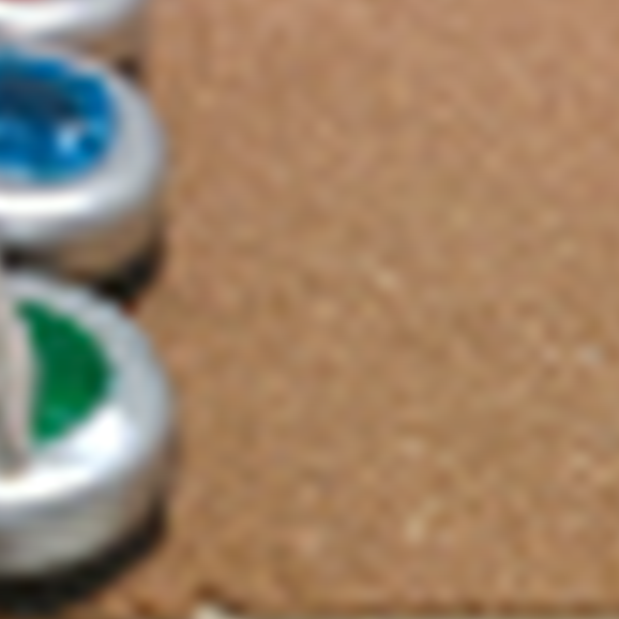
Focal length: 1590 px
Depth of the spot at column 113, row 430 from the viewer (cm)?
It's 31.7 centimetres away.
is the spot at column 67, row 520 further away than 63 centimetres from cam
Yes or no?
no
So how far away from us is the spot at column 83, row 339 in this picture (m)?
I'd estimate 0.333 metres.
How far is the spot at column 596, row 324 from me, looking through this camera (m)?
Somewhere near 0.411 metres.
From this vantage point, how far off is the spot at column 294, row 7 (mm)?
Somewhere near 498 millimetres.
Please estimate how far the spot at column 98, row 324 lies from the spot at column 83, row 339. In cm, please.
I get 0.5 centimetres.
